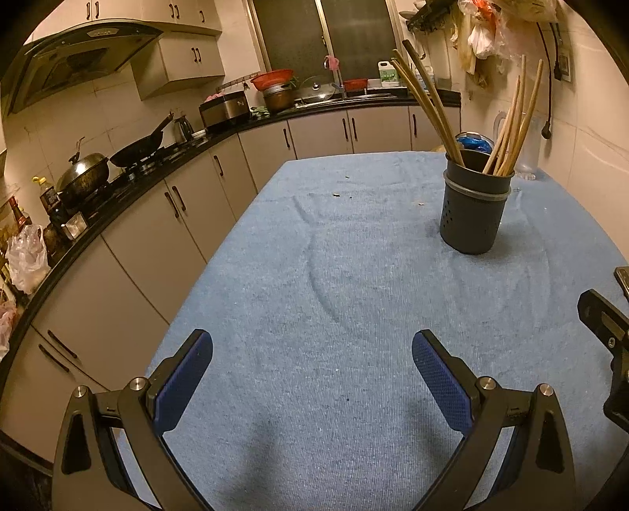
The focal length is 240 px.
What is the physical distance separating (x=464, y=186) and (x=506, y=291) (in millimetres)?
114

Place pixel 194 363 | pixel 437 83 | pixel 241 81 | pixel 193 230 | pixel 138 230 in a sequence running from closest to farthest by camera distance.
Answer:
1. pixel 194 363
2. pixel 138 230
3. pixel 193 230
4. pixel 437 83
5. pixel 241 81

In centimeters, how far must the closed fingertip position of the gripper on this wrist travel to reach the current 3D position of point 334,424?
8.1

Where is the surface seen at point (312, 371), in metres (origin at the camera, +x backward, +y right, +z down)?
(-0.178, -0.001, 0.086)

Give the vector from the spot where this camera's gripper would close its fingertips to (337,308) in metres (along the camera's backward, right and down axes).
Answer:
(-0.091, 0.022, 0.008)

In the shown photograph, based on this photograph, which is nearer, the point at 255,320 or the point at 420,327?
the point at 420,327

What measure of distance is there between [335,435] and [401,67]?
12.57 inches

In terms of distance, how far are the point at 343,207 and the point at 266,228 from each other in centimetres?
11.9

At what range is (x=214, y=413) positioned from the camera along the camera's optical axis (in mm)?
158

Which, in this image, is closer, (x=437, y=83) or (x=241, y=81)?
(x=437, y=83)

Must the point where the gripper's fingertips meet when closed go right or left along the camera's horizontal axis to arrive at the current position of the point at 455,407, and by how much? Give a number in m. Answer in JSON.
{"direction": "right", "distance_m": 0.051}

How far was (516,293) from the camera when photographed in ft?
0.590

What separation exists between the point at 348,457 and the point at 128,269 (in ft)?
2.900

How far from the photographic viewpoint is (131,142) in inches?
41.31

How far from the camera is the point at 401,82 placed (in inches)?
54.52

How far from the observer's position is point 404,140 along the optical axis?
125.6 cm

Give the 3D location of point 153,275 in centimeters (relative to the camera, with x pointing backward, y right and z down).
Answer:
(-79.5, -62.4, 5.1)

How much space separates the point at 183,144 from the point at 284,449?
1792mm

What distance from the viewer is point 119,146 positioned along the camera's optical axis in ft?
3.174

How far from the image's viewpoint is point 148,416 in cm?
5.1

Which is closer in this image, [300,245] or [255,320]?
[255,320]

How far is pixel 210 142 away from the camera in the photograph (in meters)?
1.125

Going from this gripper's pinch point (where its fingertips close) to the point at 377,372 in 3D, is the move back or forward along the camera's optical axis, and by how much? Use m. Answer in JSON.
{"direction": "forward", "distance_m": 0.037}

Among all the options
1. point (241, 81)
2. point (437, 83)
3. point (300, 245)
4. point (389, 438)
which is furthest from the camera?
point (241, 81)

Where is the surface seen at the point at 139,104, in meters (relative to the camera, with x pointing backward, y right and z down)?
(-1.025, -1.143, -1.041)

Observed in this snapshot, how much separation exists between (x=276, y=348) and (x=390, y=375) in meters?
0.098

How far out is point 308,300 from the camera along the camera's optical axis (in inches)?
9.28
